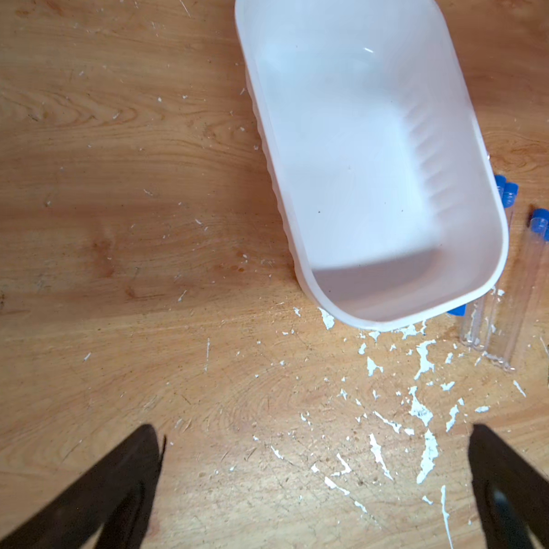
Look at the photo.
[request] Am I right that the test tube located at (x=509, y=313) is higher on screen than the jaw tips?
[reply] Yes.
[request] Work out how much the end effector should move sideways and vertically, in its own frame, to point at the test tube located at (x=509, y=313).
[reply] Move the gripper 189 mm to the right and 86 mm down.
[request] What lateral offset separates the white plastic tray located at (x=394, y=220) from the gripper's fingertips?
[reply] Probably 72 mm to the right.
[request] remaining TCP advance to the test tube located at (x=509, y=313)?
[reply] It's 184 mm.
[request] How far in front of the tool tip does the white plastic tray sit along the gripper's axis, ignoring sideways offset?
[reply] The white plastic tray: 205 mm.
